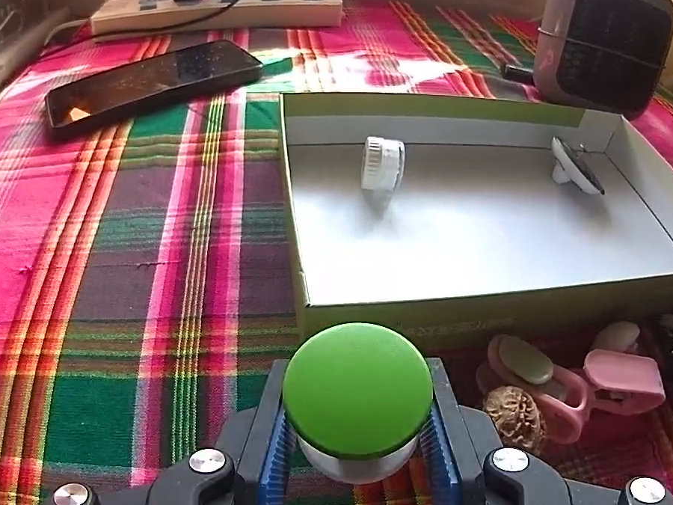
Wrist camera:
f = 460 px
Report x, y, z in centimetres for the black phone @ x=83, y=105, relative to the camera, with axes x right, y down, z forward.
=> [-18.6, -10.2, 26.4]
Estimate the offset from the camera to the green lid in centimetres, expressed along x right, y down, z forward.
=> [0.0, 3.0, 9.9]
